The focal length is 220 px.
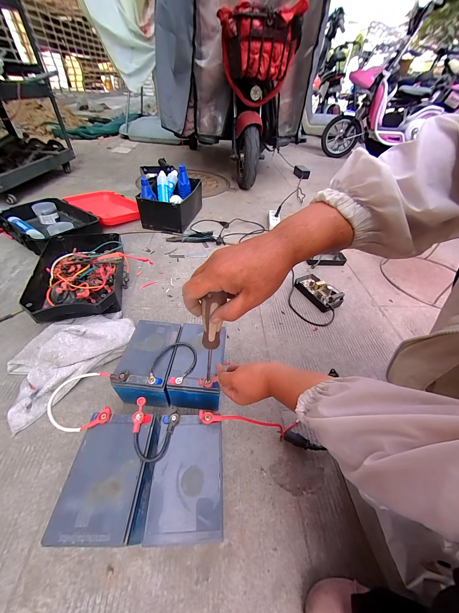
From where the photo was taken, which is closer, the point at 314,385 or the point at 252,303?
the point at 252,303

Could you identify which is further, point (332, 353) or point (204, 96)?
point (204, 96)

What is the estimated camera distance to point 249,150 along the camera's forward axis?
1.161m

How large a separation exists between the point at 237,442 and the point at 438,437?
13.89 inches

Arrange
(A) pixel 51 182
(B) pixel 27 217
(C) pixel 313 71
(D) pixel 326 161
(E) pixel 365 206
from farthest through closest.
1. (D) pixel 326 161
2. (A) pixel 51 182
3. (C) pixel 313 71
4. (B) pixel 27 217
5. (E) pixel 365 206

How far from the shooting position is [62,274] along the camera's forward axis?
0.660 meters

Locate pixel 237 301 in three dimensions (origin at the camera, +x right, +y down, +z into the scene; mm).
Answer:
(9, -6, 255)

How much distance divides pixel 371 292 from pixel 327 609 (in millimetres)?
745

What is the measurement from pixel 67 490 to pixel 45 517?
12.1 cm

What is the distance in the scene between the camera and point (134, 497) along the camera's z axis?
0.985 feet

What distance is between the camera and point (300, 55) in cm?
105.6

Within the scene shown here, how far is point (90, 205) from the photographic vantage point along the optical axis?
1161 millimetres

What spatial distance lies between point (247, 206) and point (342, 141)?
1.565 meters

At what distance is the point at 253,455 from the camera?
0.425 meters

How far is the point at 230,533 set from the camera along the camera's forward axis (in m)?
0.351

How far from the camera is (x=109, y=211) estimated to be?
116.7 centimetres

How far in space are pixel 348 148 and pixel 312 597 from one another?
2752mm

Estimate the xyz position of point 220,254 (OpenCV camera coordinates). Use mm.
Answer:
(-10, -58, 251)

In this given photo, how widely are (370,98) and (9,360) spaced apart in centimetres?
277.8

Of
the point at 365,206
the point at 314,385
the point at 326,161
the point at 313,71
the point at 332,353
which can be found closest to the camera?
the point at 365,206

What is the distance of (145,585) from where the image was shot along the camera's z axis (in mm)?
311

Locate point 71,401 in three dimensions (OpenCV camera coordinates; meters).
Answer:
(-0.334, 0.201, 0.473)

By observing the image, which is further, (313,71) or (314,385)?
(313,71)
